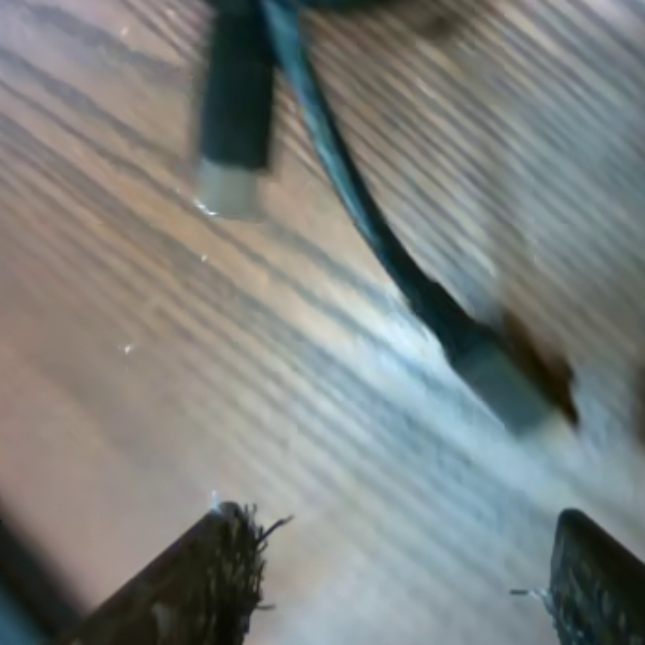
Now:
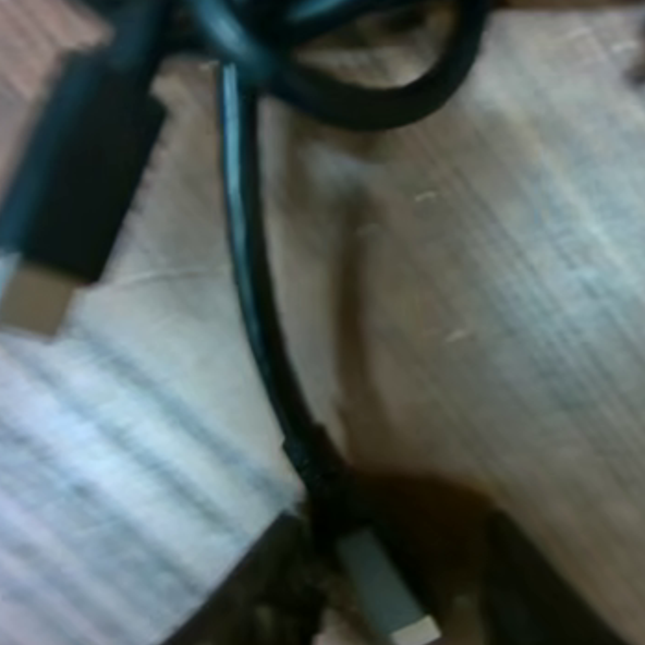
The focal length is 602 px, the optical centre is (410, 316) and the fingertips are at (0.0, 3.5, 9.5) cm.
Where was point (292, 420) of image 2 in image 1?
[409, 277]
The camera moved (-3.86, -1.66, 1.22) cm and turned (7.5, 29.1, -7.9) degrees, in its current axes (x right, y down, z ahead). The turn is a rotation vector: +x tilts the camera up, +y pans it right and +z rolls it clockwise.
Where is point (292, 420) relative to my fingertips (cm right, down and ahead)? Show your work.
Same point in image 1: (409, 277)
Lens distortion: small
With the camera's turn undone = (409, 277) rotated by (-7.5, -29.1, 7.9) degrees = (75, 334)
Shift in x = 75 − 292 = -217 px
Pixels from centre = 75 − 410 = -335 px
Depth = (focal length × move right − pixels from centre × move ahead) / shift = (602 × (-3.86) − (-335) × 1.22) / (-217) = (-2323.72 − (-408.7)) / (-217) = -1915.02 / (-217) = 8.8 cm
Right of the camera = (x − centre x) × depth / focal length = (292 − 410) × 8.8 / 602 = -1.7 cm
Down from the camera = (y − centre y) × depth / focal length = (420 − 316) × 8.8 / 602 = 1.5 cm
From the fingertips = (right, down, depth) − fingertips = (-1.7, 1.5, 8.8) − (0.0, 3.5, 9.5) = (-1.7, -2.0, -0.7) cm
Is that point where the fingertips would close? no
